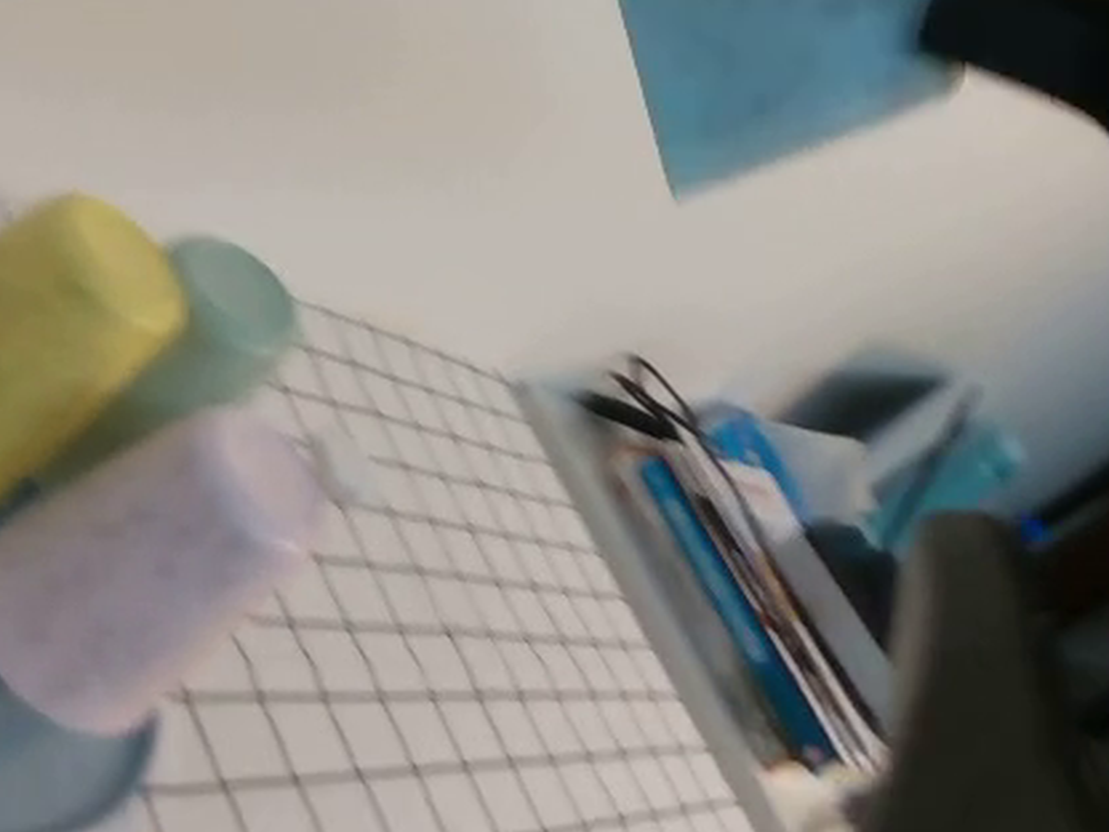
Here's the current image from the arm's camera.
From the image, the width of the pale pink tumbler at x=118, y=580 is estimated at 60 mm.
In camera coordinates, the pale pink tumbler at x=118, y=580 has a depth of 438 mm.
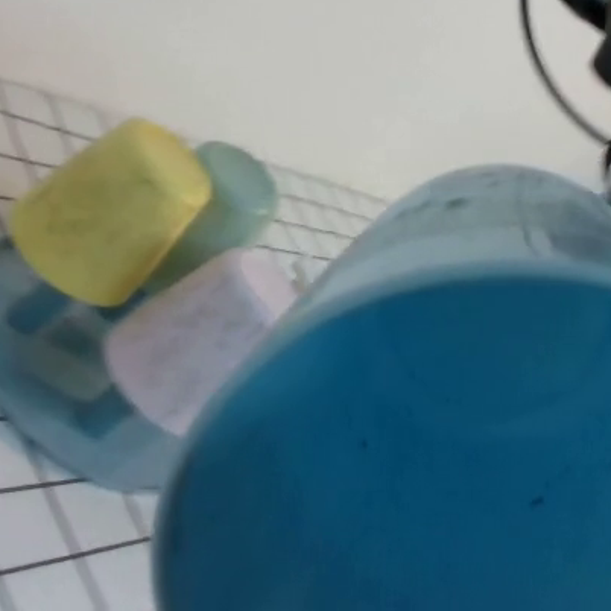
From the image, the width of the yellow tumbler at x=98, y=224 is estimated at 64 mm.
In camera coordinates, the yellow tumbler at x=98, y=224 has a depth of 449 mm.
